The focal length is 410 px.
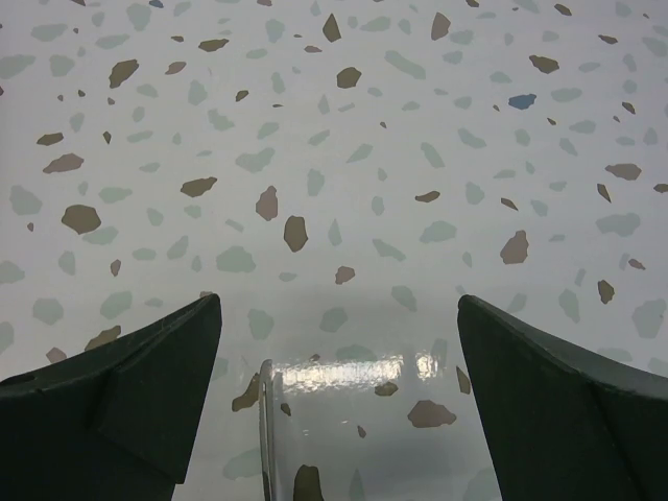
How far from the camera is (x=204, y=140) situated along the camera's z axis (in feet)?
0.77

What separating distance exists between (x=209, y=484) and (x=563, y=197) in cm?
22.9

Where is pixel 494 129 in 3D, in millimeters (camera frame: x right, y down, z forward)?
(92, -77, 247)

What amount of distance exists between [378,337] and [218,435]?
3.24 inches

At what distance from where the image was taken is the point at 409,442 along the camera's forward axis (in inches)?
6.98

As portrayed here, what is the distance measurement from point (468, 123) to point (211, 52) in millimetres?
170

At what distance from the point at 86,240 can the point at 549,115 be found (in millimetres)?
276

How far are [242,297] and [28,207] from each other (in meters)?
0.13

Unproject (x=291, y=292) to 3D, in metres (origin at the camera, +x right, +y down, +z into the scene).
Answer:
(-0.025, 0.018, 0.202)

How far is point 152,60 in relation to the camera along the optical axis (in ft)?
0.85

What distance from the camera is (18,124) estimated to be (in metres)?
0.23

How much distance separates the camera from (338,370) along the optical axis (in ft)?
0.62

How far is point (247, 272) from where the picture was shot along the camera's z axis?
20.5 centimetres

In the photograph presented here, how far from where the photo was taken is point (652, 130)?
0.25m

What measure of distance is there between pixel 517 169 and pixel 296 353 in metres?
0.16

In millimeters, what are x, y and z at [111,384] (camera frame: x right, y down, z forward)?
(-45, 25, 79)

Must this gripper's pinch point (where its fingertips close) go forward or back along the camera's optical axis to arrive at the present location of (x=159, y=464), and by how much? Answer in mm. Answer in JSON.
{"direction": "back", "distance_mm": 49}

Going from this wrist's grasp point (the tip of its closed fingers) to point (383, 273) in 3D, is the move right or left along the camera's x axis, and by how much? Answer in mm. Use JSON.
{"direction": "right", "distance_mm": 22}

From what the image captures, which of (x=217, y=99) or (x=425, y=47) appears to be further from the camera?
(x=425, y=47)

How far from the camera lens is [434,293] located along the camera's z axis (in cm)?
20.5

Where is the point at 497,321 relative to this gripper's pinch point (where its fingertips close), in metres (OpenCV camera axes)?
(0.045, 0.000, -0.034)

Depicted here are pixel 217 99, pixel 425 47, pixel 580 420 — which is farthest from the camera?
pixel 425 47

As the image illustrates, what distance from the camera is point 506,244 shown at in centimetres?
21.7

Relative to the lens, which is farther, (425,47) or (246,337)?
(425,47)

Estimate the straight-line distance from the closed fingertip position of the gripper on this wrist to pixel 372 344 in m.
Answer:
0.05

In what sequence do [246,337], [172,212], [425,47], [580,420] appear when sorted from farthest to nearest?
[425,47], [172,212], [246,337], [580,420]

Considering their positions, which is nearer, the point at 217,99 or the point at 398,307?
the point at 398,307
